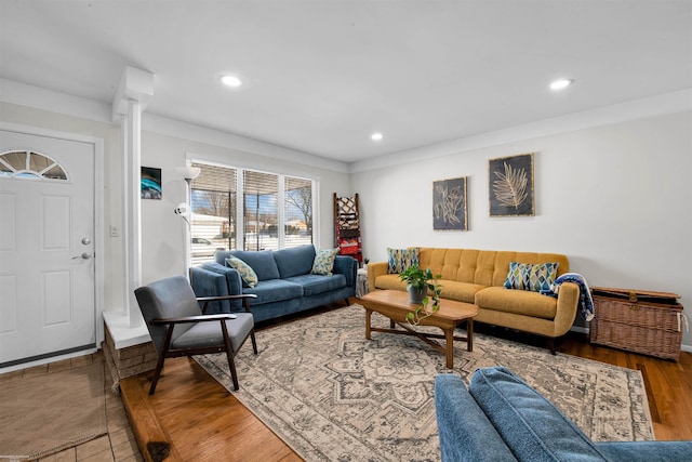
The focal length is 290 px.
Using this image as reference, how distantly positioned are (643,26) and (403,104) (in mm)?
1810

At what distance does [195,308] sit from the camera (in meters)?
2.57

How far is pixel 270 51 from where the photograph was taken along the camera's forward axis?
85.7 inches

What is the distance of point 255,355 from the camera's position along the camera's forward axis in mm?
2695

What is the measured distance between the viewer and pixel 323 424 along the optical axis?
1771mm

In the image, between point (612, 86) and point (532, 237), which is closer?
point (612, 86)

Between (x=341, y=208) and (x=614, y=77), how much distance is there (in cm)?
399

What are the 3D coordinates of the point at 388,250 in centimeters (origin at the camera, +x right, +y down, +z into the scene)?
(68, 31, 463)

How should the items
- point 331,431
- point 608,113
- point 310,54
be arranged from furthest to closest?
1. point 608,113
2. point 310,54
3. point 331,431

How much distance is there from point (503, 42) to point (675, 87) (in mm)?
2077

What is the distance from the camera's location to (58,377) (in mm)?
2426

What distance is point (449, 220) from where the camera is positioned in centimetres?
446

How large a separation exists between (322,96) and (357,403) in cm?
270

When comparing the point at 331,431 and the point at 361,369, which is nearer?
the point at 331,431

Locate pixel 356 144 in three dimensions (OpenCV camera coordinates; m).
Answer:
(0.16, -1.37, 4.61)

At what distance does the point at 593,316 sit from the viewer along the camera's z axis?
281 cm

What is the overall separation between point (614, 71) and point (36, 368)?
222 inches

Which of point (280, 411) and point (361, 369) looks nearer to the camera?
point (280, 411)

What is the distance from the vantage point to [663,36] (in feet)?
6.61

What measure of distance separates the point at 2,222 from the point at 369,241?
4627 millimetres

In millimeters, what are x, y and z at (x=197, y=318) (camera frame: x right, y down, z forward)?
(-1057, 622, 2072)

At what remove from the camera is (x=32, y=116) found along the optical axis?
2699 millimetres

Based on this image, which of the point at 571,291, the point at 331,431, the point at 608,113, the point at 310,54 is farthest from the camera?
the point at 608,113
